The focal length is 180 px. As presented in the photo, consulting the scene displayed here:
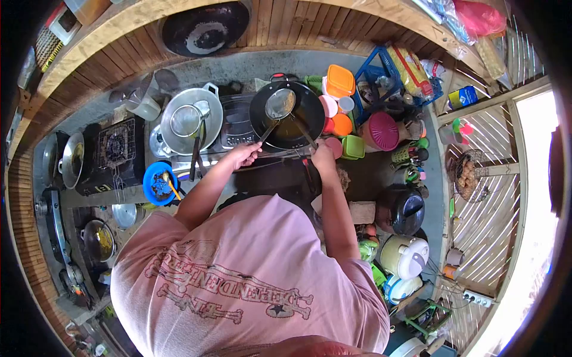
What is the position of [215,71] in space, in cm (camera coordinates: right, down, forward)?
(-34.7, -50.6, 77.6)

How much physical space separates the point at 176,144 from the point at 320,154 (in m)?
0.619

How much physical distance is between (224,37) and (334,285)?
0.715m

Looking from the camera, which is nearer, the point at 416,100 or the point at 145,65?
the point at 145,65

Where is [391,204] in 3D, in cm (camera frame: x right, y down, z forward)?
(55.1, 16.8, 81.1)

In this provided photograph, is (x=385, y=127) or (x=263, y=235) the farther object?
(x=385, y=127)

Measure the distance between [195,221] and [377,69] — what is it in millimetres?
1149

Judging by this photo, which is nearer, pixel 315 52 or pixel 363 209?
pixel 315 52

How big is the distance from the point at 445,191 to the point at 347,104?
77.2 cm

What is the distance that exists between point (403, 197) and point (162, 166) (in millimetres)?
1274

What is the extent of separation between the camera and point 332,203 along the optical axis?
0.526 meters

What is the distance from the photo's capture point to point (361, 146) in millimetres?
883

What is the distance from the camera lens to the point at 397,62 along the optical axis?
584 millimetres

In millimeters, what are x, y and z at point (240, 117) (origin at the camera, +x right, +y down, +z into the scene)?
(-241, -302, 961)

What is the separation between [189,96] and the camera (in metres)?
0.682

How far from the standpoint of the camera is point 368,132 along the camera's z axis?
33.72 inches

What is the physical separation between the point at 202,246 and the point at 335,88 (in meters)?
0.915

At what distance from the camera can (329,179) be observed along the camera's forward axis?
558mm

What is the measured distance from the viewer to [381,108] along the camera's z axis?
95.5cm

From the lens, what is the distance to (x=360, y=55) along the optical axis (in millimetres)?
766

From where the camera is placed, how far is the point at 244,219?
332 millimetres

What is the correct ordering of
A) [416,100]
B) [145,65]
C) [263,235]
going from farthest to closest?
[416,100] > [145,65] > [263,235]

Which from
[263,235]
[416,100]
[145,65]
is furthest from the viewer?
[416,100]
